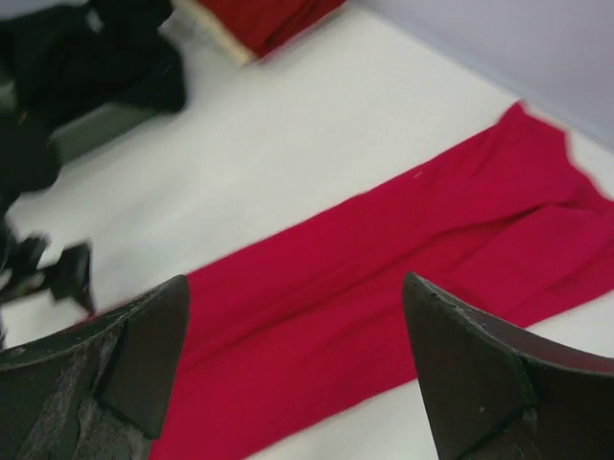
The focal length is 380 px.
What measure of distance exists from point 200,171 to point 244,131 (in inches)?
3.40

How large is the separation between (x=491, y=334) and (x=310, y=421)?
0.999 ft

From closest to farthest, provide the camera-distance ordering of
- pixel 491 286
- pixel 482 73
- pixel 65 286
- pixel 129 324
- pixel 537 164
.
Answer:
pixel 129 324, pixel 65 286, pixel 491 286, pixel 537 164, pixel 482 73

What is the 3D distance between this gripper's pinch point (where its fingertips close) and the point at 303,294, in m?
0.260

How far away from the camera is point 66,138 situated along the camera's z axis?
501mm

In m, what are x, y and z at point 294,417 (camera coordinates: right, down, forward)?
(-0.012, 0.173, 0.351)

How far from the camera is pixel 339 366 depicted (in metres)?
0.369

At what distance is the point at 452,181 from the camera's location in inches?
18.23

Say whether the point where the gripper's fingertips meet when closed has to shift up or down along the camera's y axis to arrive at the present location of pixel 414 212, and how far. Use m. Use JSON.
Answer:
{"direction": "up", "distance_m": 0.045}

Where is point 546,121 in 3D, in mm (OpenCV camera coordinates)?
(321, -150, 498)

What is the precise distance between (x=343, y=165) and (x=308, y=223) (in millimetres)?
101

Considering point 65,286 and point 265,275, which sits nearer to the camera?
point 65,286

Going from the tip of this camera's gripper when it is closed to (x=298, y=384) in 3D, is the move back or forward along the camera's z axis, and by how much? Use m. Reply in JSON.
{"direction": "forward", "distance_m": 0.214}

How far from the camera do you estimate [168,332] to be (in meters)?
0.122

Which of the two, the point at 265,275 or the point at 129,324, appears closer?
the point at 129,324

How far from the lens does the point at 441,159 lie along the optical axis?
481 millimetres

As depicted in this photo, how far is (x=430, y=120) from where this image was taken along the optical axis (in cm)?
51.9

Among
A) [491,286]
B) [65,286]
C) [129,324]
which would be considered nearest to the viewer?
[129,324]

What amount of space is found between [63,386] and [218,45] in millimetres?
642

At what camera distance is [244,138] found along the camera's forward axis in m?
0.530

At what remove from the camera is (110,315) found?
100 millimetres

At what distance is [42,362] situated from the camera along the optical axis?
68 millimetres

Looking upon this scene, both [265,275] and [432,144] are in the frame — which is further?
[432,144]

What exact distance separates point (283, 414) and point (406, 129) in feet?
1.267

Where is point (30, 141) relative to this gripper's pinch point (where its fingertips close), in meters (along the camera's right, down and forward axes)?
(-0.185, -0.083, 0.104)

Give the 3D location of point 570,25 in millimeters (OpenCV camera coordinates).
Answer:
(306, -242, 432)

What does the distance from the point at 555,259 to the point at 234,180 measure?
38.9 centimetres
